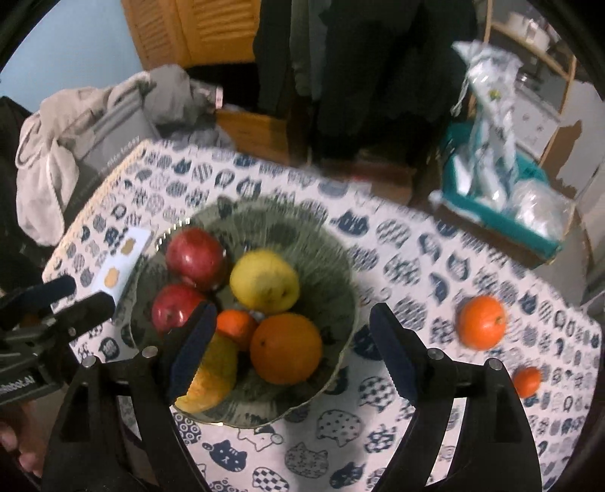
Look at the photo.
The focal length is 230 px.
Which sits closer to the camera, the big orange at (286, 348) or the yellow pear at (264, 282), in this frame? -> the big orange
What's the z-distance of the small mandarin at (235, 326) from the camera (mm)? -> 200 mm
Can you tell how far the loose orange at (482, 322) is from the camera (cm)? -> 16.6 cm
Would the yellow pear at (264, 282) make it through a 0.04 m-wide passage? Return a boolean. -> false
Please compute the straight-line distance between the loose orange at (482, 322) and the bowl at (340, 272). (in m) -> 0.163 m
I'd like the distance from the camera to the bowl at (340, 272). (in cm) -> 22.4 cm
